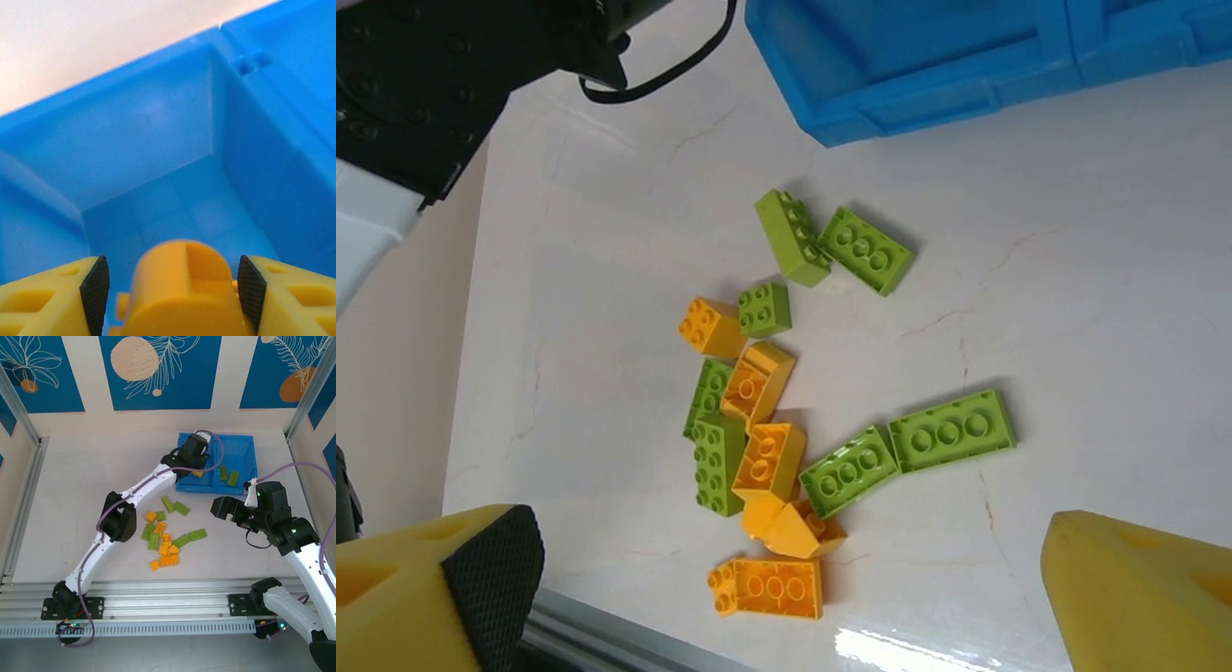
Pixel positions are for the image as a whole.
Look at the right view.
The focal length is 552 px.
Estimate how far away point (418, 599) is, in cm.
6.5
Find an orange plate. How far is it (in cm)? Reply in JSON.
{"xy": [768, 588], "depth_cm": 34.3}
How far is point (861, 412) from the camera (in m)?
0.343
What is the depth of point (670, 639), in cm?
41.4
